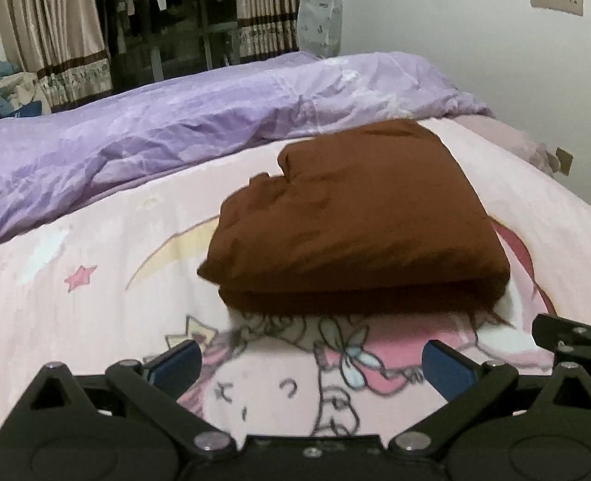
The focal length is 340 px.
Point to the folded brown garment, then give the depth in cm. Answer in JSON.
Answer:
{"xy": [352, 222], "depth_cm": 26.6}

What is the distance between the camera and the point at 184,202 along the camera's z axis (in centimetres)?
52.7

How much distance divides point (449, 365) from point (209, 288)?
0.929 ft

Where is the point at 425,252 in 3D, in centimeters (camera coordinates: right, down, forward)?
(9.6, 0.8, 24.1)

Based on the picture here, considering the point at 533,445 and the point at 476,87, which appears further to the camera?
the point at 476,87

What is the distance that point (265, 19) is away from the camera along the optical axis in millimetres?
2161

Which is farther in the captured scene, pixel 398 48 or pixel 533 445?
pixel 398 48

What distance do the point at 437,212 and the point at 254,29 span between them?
2.49 meters

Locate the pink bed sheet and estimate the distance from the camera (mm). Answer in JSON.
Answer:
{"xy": [98, 309], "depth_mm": 343}

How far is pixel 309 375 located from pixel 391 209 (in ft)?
0.49

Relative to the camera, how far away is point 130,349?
0.29m

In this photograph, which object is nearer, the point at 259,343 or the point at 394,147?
the point at 259,343

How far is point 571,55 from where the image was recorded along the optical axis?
0.79 m

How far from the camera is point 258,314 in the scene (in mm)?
308

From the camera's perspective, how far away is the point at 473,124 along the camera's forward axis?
763mm

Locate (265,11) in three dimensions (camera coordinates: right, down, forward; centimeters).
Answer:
(-24.3, -170.5, 213.3)

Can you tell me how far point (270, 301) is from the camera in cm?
31.4

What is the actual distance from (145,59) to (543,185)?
359.2 centimetres

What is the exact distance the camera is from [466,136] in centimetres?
67.7
